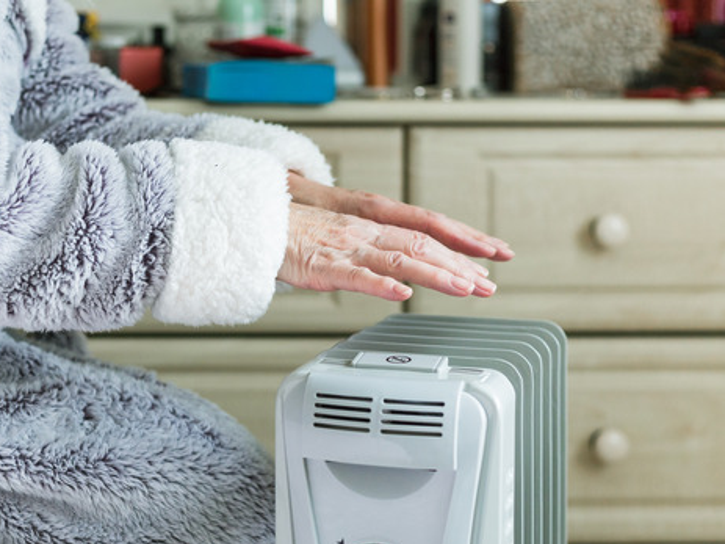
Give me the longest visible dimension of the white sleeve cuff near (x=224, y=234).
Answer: 0.13 meters
